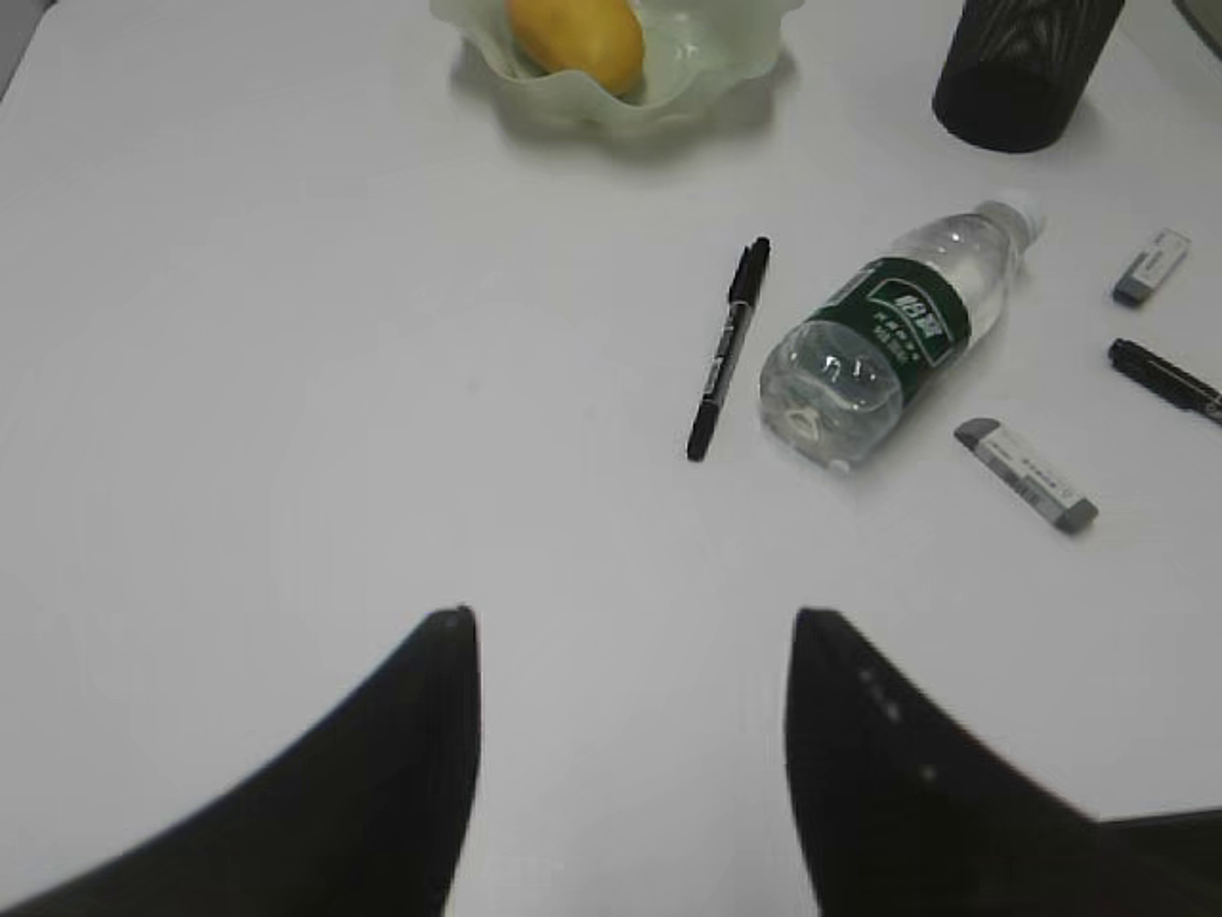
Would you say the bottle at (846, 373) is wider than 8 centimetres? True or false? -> false
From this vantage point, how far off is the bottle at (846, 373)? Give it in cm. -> around 38.1 centimetres
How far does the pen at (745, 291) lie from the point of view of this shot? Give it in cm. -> around 46.0 centimetres
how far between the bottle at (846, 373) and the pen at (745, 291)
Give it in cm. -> around 9.6 centimetres
